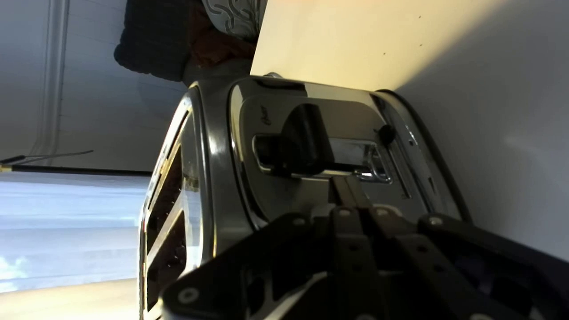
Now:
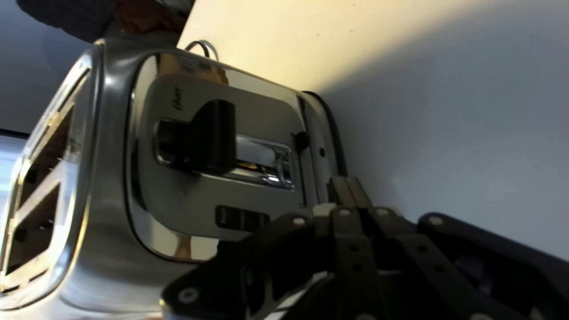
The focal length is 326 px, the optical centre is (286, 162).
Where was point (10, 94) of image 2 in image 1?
[120, 136]
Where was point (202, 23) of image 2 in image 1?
[269, 52]
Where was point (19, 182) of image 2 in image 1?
[144, 230]
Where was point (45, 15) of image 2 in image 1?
[137, 66]
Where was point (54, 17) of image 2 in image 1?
[144, 66]
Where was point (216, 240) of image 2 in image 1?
hidden
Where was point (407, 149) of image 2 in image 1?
[507, 164]
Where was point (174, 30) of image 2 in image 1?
[242, 56]
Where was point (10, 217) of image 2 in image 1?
[142, 262]
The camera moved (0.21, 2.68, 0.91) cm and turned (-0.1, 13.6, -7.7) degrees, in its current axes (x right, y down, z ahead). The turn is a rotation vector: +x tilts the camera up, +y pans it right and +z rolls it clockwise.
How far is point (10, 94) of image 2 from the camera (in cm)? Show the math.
In image 1: (120, 136)
Lens distortion: small
Corrected for the turn = (120, 136) rotated by (0.1, -13.6, 7.7) degrees = (13, 99)
Parallax in y = 99 - 94 = 5 px, too small to triangulate
Estimated depth ≈ 154.8 cm
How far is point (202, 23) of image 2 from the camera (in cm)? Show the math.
In image 1: (269, 52)
Lens distortion: small
Corrected for the turn = (269, 52) rotated by (0.1, -13.6, 7.7) degrees = (205, 41)
Parallax in y = 41 - 23 = 18 px
Pixels from centre = 41 - 162 = -121 px
Depth = (focal length * move down - pixels from centre * move ahead) / parallax = (326 * 2.68 - (-121) * 0.91) / 18 = (873.68 - (-110.11)) / 18 = 983.79 / 18 = 54.7 cm
